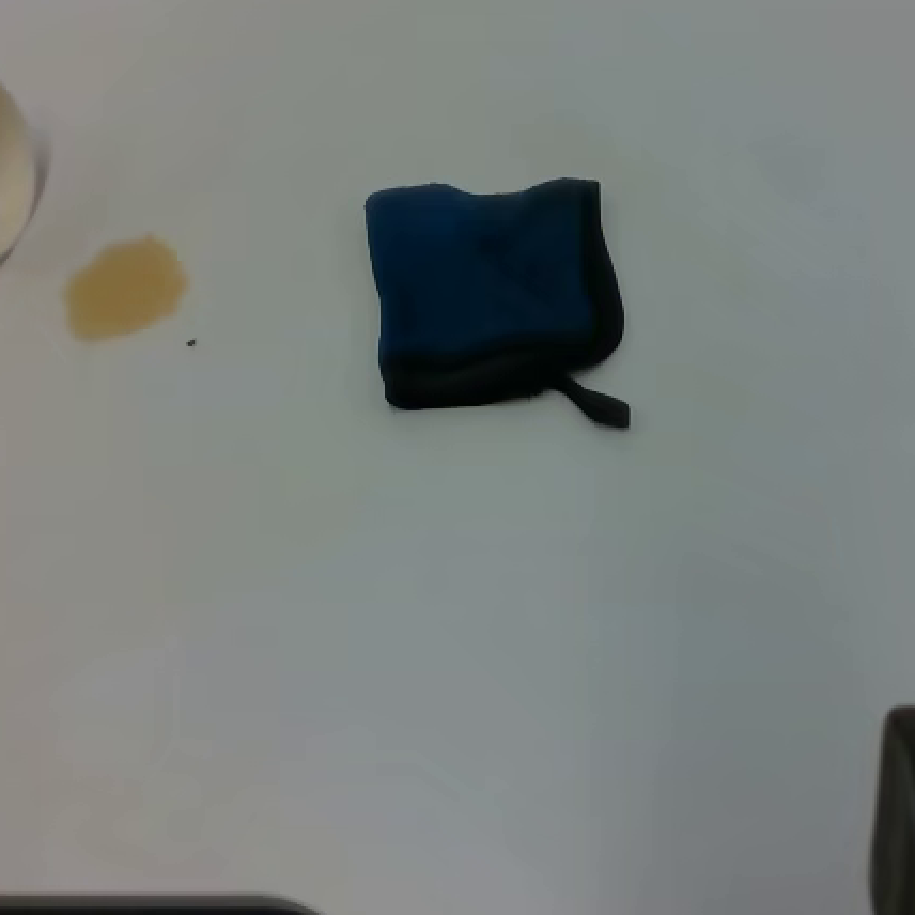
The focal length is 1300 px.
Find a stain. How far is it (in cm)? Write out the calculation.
Position in the image: (133, 283)
Endpoints: (69, 315), (178, 261)
Span in the image = √((178 - 69)² + (315 - 261)²) = 122 px
Physical span ≈ 5.5 cm
Depth = focal length · physical span / span in the image = 1300 · 5.5 / 122 = 58.6 cm
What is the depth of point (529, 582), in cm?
51.0
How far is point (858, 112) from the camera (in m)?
0.64
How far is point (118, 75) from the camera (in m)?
0.69
